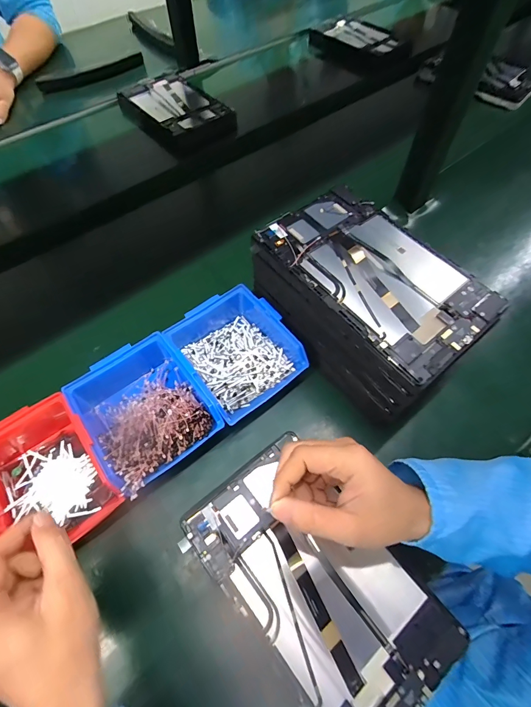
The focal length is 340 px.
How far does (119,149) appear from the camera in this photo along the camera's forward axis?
63.04 inches

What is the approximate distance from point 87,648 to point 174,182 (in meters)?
0.813

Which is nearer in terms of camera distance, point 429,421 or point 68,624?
point 68,624

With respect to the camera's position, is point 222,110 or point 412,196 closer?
point 412,196

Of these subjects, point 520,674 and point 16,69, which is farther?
point 16,69

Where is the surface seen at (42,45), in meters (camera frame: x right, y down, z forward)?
(-0.550, -0.761, 0.849)

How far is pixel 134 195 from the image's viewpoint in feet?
2.506

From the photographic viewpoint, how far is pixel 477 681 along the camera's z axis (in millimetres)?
321

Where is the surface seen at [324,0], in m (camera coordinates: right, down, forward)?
(0.231, -1.373, 1.339)

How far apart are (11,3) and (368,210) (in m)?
1.063

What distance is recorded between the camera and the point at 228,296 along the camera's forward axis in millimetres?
432

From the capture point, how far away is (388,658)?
30.0 cm

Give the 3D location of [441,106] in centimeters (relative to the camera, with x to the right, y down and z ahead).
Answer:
(24.0, -33.7, 46.9)

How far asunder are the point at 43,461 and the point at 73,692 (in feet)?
0.736

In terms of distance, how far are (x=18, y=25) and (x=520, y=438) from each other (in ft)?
4.278

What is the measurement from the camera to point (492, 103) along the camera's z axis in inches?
29.51

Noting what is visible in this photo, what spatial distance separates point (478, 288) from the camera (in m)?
0.357

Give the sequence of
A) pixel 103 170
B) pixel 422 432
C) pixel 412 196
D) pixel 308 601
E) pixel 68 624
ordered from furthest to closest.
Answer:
pixel 103 170
pixel 412 196
pixel 422 432
pixel 308 601
pixel 68 624

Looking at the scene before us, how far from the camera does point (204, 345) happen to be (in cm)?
45.5

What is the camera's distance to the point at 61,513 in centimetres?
35.2

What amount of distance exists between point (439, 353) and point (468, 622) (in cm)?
32.8

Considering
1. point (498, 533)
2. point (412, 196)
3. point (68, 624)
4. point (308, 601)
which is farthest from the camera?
point (412, 196)

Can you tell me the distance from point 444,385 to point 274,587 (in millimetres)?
308
